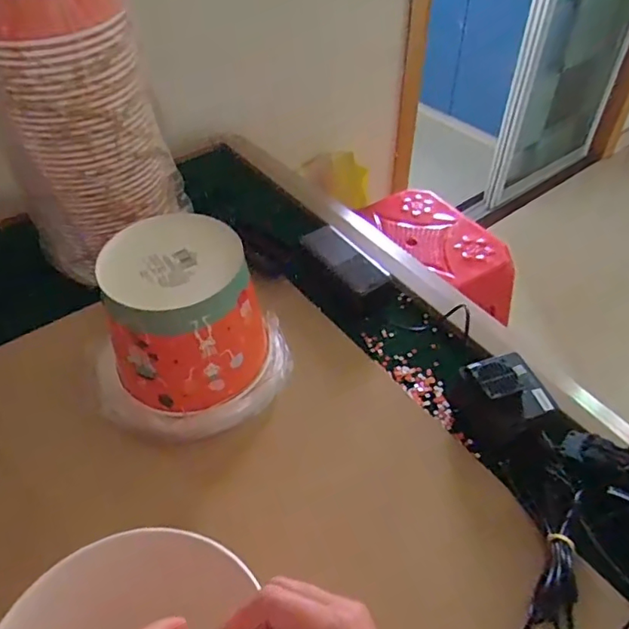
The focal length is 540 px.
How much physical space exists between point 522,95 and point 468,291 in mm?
1213

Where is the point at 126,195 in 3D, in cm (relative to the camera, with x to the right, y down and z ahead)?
(-21.5, -13.6, 62.2)

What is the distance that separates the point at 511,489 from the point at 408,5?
1114 mm

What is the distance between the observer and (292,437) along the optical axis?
524 millimetres

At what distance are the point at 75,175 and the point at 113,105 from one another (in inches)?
3.33

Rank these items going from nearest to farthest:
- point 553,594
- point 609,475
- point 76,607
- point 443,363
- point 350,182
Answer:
point 76,607, point 553,594, point 609,475, point 443,363, point 350,182

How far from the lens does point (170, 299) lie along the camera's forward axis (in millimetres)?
457

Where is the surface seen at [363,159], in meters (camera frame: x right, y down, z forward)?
(0.133, -0.417, 1.462)

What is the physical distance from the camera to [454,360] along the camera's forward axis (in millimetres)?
613

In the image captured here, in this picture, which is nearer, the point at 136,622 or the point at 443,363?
the point at 136,622

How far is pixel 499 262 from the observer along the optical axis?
97.6cm

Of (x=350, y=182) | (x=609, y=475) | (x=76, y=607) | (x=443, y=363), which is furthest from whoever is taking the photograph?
(x=350, y=182)

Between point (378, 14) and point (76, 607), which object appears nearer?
point (76, 607)

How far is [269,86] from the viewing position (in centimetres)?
145.8

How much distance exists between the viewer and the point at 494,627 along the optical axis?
0.41 meters

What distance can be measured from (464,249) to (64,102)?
2.355 ft

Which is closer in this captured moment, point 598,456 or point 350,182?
point 598,456

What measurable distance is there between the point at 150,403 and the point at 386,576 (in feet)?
0.87

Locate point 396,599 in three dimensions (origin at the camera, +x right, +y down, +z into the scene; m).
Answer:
(0.065, 0.227, 0.434)

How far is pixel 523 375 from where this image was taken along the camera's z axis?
1.776 ft

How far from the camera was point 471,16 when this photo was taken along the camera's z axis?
2.49 m

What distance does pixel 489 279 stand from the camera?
993 millimetres

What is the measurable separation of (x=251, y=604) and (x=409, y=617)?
0.645ft
